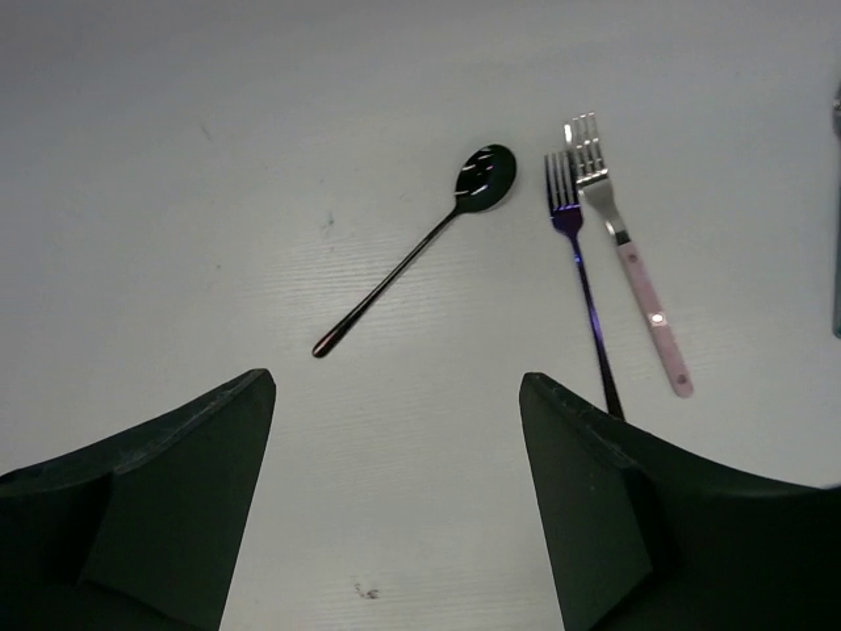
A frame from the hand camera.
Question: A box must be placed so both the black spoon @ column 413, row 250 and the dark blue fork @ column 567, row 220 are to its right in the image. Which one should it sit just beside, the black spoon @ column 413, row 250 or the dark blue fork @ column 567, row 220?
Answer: The black spoon

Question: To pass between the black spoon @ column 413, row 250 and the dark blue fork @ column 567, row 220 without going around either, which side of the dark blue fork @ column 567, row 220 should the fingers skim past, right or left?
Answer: Left

